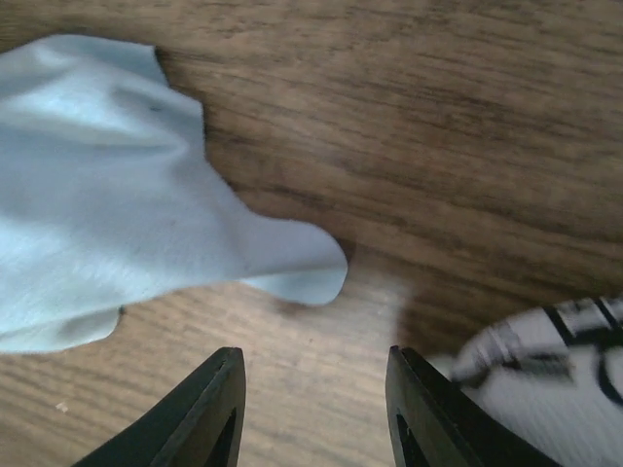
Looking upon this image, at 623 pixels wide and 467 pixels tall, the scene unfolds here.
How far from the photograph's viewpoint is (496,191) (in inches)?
3.05

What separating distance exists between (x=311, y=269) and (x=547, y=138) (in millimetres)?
58

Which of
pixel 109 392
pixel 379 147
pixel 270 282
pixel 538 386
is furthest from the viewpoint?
pixel 109 392

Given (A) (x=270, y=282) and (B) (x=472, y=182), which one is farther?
(A) (x=270, y=282)

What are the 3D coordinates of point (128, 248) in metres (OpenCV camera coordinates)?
(-0.034, 0.003, 0.071)

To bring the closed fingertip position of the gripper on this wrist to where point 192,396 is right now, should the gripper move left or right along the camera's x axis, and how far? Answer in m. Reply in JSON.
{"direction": "left", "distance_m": 0.023}

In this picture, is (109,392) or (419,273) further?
(109,392)

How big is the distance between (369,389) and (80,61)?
10.9cm

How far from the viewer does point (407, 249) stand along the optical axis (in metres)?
0.089

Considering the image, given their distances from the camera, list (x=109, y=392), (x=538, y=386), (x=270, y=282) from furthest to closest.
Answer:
(x=109, y=392)
(x=270, y=282)
(x=538, y=386)

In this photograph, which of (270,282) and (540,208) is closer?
(540,208)

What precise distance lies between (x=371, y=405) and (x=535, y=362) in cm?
6.0

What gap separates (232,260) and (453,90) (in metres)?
0.056

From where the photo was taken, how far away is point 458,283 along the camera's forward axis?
0.088 m

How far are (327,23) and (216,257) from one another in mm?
52

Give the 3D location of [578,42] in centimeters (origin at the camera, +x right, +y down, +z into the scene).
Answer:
(4.6, -3.3, 6.4)

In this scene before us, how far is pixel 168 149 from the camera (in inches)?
3.21

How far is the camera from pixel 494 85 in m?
0.070

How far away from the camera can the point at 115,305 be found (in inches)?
2.99

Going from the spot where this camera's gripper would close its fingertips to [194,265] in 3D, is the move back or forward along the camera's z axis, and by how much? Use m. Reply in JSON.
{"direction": "back", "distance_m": 0.020}

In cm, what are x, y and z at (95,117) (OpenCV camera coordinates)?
(-4.4, -2.4, 7.8)

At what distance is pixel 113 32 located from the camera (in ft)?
0.293

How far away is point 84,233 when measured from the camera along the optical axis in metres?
0.070

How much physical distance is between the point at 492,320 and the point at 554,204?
0.030 meters

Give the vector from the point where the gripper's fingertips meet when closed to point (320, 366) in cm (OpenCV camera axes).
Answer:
(0.2, 0.4, 1.6)

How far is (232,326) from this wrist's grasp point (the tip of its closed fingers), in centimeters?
3.3

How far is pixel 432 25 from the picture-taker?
0.229ft
